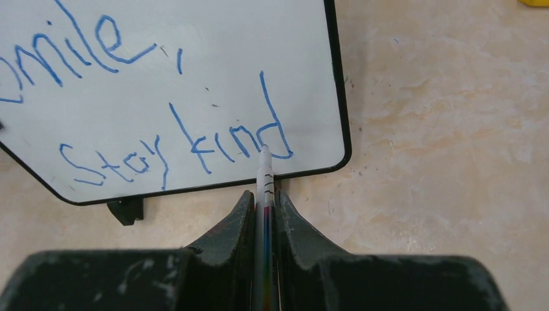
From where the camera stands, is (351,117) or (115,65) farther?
(351,117)

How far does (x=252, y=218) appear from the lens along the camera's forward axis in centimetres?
10.0

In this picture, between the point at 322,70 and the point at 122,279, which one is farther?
the point at 322,70

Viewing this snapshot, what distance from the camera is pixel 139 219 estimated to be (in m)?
0.30

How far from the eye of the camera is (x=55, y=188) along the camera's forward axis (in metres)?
0.28

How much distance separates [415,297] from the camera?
31mm

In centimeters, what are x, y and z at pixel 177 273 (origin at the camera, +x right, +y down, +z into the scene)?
(-1.1, 1.3, 3.2)

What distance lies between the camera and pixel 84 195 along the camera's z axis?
28.7cm

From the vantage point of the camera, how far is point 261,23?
16.6 cm

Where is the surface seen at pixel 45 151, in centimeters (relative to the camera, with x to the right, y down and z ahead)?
(-20.6, -0.5, 25.0)

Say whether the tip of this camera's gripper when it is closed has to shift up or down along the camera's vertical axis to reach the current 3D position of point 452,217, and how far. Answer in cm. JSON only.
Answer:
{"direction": "down", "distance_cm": 3.1}

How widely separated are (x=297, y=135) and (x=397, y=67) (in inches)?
5.51

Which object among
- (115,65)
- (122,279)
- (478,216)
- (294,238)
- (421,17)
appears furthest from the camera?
(421,17)

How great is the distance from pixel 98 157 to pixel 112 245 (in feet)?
0.36

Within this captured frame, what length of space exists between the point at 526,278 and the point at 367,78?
213 mm

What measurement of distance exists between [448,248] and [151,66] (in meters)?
0.27

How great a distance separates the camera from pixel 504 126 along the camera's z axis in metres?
0.24

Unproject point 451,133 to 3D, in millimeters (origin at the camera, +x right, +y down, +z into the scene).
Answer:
(160, -22, 252)

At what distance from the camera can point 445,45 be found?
27.2cm

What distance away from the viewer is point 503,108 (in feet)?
0.81

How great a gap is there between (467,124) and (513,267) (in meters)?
0.12

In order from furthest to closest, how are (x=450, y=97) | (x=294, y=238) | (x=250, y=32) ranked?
(x=450, y=97)
(x=250, y=32)
(x=294, y=238)

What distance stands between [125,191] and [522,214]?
0.36m

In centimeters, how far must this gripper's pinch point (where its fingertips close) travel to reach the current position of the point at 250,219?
5.1

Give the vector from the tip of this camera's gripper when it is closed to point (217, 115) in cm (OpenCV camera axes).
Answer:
(-3.9, -5.2, 6.2)

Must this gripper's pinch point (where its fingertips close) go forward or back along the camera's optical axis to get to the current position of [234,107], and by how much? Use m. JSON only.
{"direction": "forward", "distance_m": 0.057}

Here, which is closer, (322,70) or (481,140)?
(322,70)
